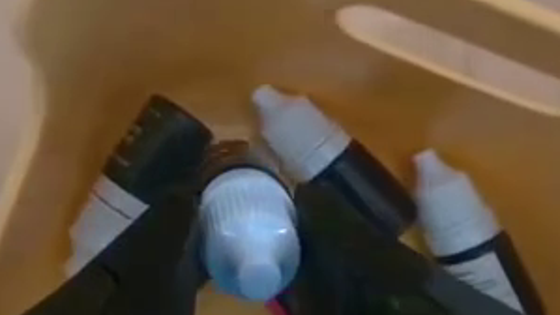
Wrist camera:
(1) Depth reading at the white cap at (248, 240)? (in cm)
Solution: 9.2 cm
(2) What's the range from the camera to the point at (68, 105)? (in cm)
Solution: 11.6 cm
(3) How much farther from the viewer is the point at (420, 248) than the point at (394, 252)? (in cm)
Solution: 8.7 cm
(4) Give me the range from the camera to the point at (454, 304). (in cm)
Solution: 7.0 cm
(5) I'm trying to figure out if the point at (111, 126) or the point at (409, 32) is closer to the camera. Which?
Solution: the point at (111, 126)
